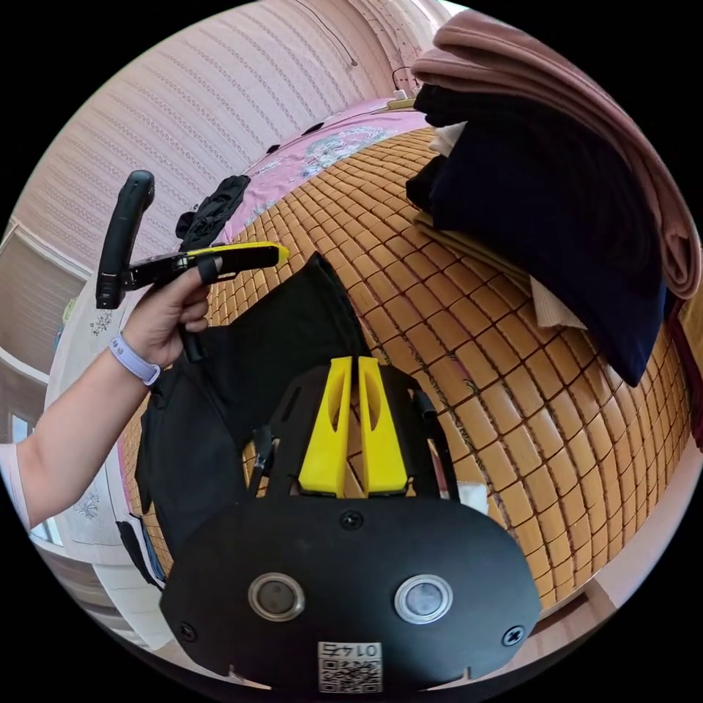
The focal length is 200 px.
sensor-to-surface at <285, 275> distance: 276 mm
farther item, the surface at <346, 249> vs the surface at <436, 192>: the surface at <346, 249>
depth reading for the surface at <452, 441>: 139 mm
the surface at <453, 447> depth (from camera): 138 mm
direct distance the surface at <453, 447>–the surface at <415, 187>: 251 mm
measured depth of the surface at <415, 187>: 165 mm
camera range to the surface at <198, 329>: 186 mm
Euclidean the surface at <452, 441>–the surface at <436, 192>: 187 mm
